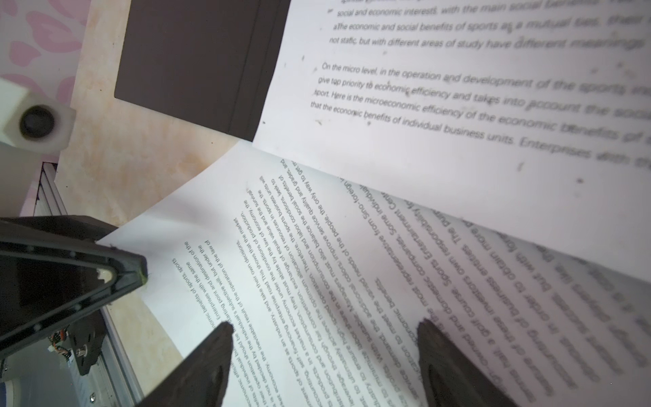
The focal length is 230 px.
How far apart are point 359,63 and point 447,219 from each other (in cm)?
8.1

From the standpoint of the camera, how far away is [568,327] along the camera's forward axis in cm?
7.5

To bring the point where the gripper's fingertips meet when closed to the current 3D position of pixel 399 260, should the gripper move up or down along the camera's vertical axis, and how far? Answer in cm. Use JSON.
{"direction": "up", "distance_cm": 2.6}

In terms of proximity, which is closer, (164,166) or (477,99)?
(477,99)

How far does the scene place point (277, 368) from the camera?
0.445 feet

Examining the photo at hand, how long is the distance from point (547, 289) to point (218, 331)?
0.117m

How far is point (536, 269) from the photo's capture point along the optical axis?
7.9 centimetres

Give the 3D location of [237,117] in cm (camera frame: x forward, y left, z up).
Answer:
(16.0, 6.0, 5.7)

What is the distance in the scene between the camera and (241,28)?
0.162 meters

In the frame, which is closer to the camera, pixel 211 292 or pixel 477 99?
pixel 477 99

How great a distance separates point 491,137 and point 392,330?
85 millimetres

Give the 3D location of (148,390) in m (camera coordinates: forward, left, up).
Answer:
(0.212, 0.164, -0.163)

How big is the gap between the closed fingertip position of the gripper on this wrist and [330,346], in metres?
0.031

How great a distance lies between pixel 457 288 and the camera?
91 mm

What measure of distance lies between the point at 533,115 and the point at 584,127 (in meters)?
0.013

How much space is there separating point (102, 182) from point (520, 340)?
42.0 cm

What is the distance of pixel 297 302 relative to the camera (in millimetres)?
130

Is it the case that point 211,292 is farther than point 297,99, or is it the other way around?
point 211,292

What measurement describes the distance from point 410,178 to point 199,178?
6.31 inches

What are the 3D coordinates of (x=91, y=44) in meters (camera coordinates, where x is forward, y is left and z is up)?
(0.338, 0.344, 0.222)

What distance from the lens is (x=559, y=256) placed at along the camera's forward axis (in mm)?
76

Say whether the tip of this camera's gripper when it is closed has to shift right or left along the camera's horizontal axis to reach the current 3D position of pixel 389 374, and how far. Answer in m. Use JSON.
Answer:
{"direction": "right", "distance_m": 0.031}

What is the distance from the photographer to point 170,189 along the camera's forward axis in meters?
0.207

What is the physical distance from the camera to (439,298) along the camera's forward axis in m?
0.094

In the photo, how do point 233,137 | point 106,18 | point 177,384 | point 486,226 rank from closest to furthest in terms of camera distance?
point 177,384 < point 486,226 < point 233,137 < point 106,18

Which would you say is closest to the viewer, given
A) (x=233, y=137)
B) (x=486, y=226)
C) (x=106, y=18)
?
(x=486, y=226)

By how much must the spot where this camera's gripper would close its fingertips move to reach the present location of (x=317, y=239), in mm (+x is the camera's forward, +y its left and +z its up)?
(31, 2, 32)
